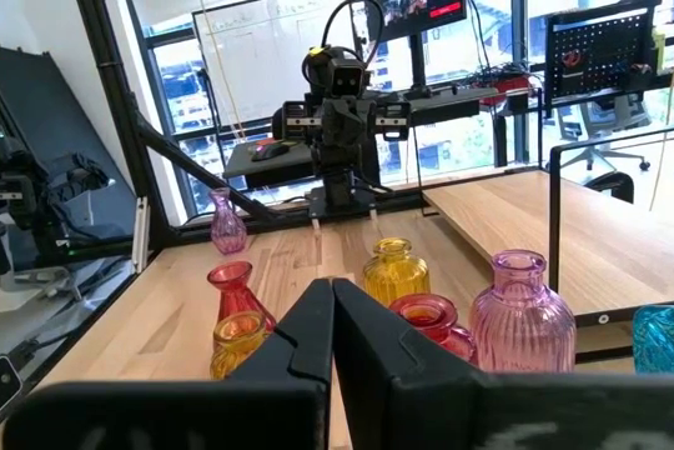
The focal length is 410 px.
With x increasing rightward in the image, would sorting the list [the tall pink vase at pixel column 519, row 318, the small yellow vase at pixel column 395, row 270] by ascending x leave it unchanged?
Options: yes | no
Answer: no
Measured horizontally, which is nearer the left border of the photo: the small yellow vase at pixel column 395, row 270 or the tall pink vase at pixel column 519, row 318?
Options: the small yellow vase | the tall pink vase
Answer: the small yellow vase
A robot reported the small yellow vase at pixel column 395, row 270 as the less distant object compared with the red vase at pixel column 428, row 311. Was that report accurate?
Options: yes | no
Answer: no
